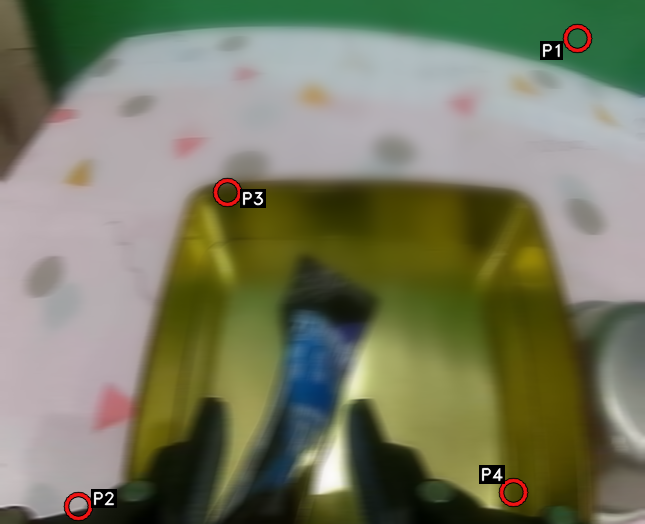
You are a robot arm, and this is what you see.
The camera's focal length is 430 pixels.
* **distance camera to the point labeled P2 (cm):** 16
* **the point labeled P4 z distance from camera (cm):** 16
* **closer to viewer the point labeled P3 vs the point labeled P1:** point labeled P3
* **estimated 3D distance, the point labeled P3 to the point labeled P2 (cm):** 18
